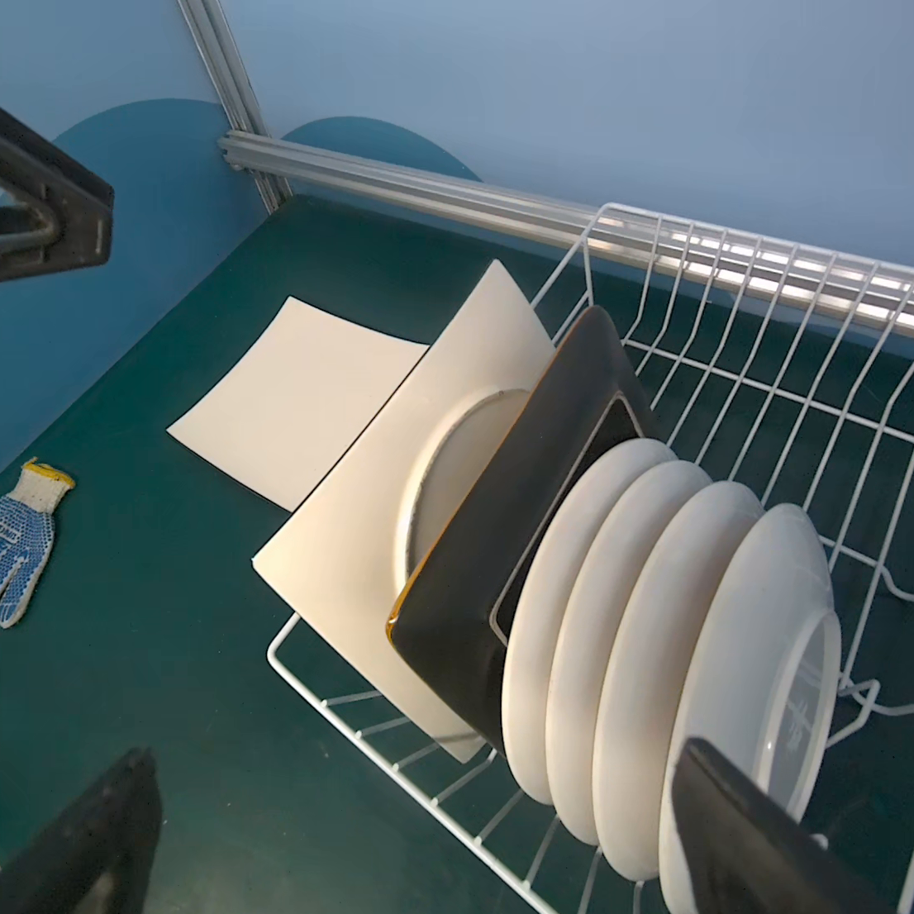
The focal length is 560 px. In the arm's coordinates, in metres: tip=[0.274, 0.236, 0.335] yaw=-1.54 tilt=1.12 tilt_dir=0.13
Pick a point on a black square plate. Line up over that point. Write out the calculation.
Black square plate: pixel (507, 531)
Spot straight below the gripper: (503, 859)
Gap right in the image ≈ 0.025 m
Gap up in the image ≈ 0.109 m
Image right, in the arm's axes = (cos(yaw), sin(yaw)) = (cos(-1.54), sin(-1.54)) = (0.031, -1.000)
Image up, in the arm's axes = (-sin(yaw), cos(yaw)) = (1.000, 0.031)
Move = gap right × image right + gap up × image up = 0.025 × (0.031, -1.000) + 0.109 × (1.000, 0.031) = (0.110, -0.022) m
New position = tip + move = (0.274, 0.236) + (0.110, -0.022) = (0.384, 0.214) m
Length of the move = √(0.110² + (-0.022)²) = 0.112 m
Lined up to begin with (within 0.02 m)? 0.112 ≥ 0.02, so no
